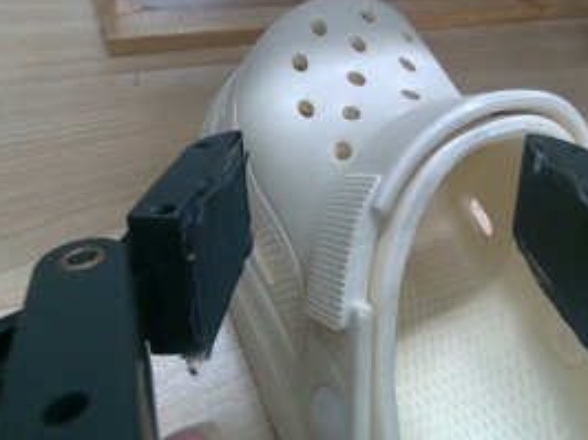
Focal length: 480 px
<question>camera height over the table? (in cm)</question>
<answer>17.8 cm.</answer>
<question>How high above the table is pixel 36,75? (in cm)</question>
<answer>0.0 cm.</answer>
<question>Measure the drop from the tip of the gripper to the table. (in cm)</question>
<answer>9.9 cm.</answer>
